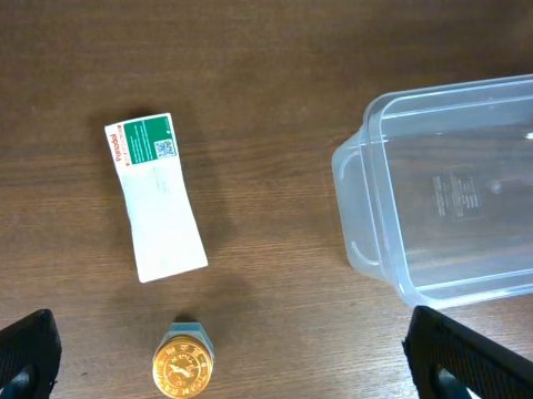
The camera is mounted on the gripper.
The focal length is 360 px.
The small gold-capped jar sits 16.1 centimeters from the gripper's fingertips.
